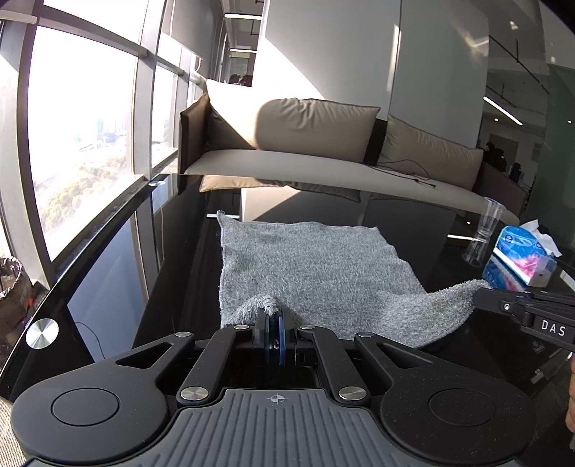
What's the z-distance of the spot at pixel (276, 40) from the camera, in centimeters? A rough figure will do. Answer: The camera is 132cm from the spot at pixel (276, 40).
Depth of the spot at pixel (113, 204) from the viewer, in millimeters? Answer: That's 1568mm.
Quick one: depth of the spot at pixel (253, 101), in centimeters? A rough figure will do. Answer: Depth: 124cm.
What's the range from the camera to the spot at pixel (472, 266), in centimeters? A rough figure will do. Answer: It's about 40cm away.
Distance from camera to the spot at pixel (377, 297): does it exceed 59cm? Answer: No
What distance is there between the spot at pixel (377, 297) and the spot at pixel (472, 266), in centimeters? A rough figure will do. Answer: I get 29cm.
